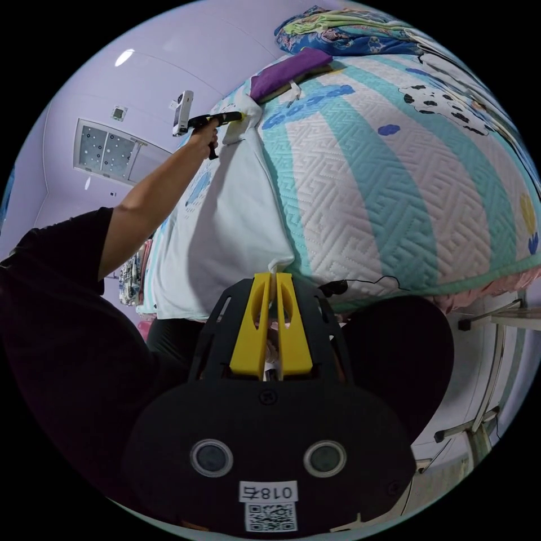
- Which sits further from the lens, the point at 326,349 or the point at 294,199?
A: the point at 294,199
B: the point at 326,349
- A: the point at 294,199
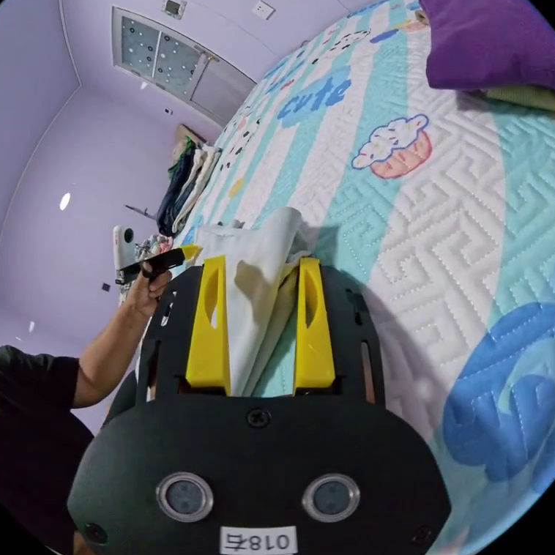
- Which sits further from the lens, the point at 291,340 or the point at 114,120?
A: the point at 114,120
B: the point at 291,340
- A: the point at 114,120
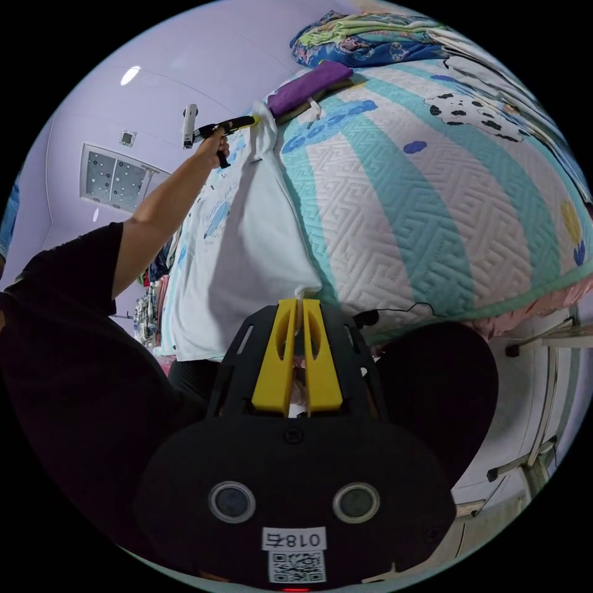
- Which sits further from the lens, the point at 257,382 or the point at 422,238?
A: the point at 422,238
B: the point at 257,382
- A: the point at 422,238
